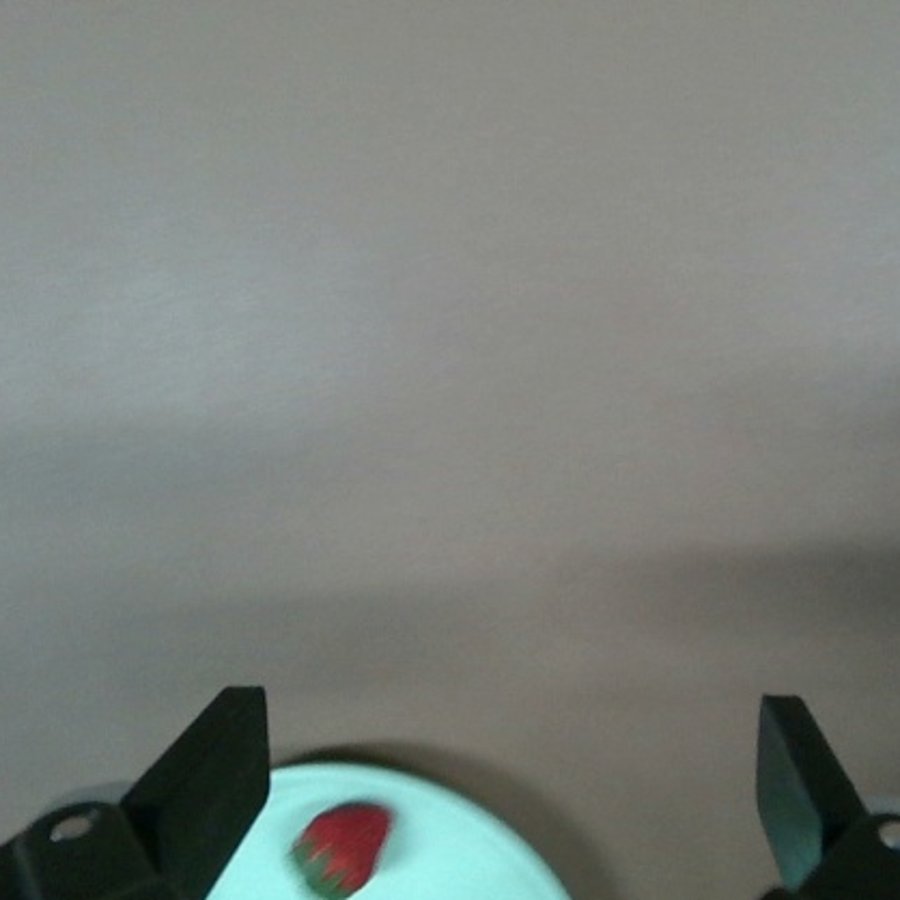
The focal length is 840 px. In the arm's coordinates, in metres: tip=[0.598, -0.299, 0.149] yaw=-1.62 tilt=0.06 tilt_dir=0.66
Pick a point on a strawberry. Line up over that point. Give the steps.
Strawberry: at (336, 847)
Going straight down, the gripper lands at: (555, 570)
Offset right in the picture ~ -0.081 m
Offset up in the picture ~ -0.098 m
Picture right, in the arm's axes = (cos(yaw), sin(yaw)) = (cos(-1.62), sin(-1.62)) = (-0.049, -0.999)
Picture up, in the arm's axes = (-sin(yaw), cos(yaw)) = (0.999, -0.049)
Move = offset right * picture right + offset up * picture up = -0.081 * (-0.049, -0.999) + (-0.098) * (0.999, -0.049) = (-0.094, 0.086) m
Goal = tip + move = (0.598, -0.299) + (-0.094, 0.086) = (0.504, -0.213) m
Length of the move = sqrt((-0.094)**2 + 0.086**2) = 0.127 m
Lined up before the move (within 0.02 m)? 0.127 >= 0.02, so no
